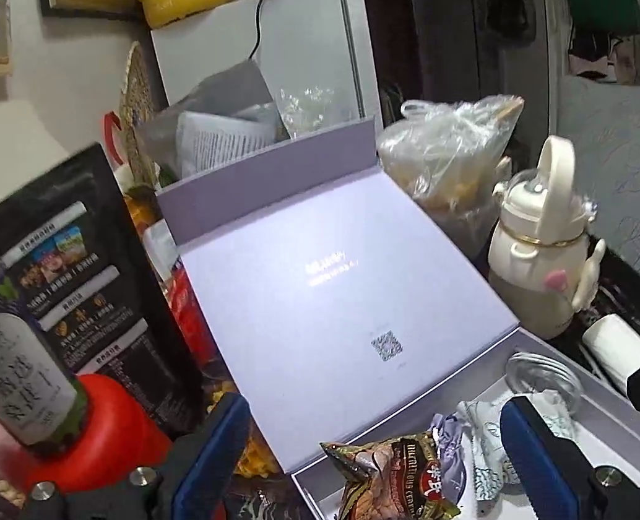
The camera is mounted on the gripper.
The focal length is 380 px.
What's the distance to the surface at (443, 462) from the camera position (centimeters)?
Roughly 22.8cm.

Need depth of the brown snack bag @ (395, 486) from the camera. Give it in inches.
Roughly 7.6in.

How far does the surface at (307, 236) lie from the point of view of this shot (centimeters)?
Roughly 33.9cm.

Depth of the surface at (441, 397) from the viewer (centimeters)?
Roughly 26.4cm.

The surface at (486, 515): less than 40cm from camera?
Yes.

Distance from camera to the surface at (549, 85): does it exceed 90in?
No.

